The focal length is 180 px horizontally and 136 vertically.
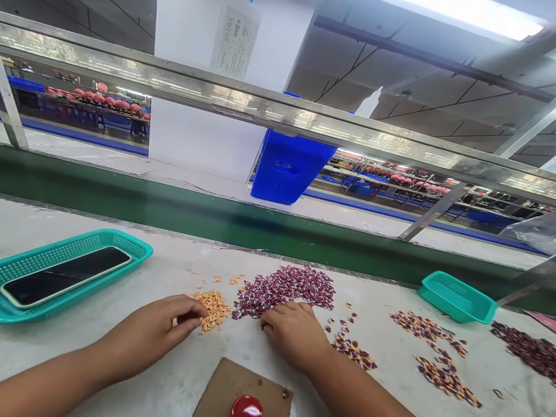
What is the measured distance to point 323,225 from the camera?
0.96 metres

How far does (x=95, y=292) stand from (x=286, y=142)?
35.35 inches

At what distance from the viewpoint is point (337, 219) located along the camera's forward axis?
1.11 m

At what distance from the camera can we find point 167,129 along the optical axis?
1069mm

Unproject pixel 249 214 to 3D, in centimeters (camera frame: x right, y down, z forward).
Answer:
(-12.9, 3.3, 82.0)

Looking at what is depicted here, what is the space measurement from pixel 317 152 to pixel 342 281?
2.300 feet

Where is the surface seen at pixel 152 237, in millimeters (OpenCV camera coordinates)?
(-338, 105, 461)

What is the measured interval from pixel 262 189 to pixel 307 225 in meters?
0.35

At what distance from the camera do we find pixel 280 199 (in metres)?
1.04

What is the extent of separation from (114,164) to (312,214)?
42.73 inches

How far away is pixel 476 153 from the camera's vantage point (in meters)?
0.44

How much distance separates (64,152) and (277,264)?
1.22 m

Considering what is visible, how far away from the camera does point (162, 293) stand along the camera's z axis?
334mm

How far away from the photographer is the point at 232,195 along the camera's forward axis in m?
0.93

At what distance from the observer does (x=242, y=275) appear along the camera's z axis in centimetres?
45.1

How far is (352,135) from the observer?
5.57 meters

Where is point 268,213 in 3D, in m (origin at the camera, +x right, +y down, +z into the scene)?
(-0.048, 0.034, 0.875)
